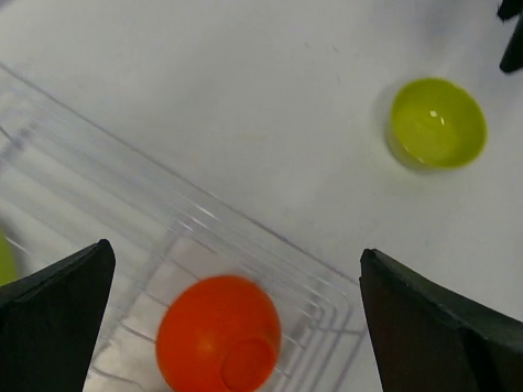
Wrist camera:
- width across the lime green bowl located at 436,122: 104 millimeters
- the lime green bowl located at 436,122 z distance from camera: 516 millimeters
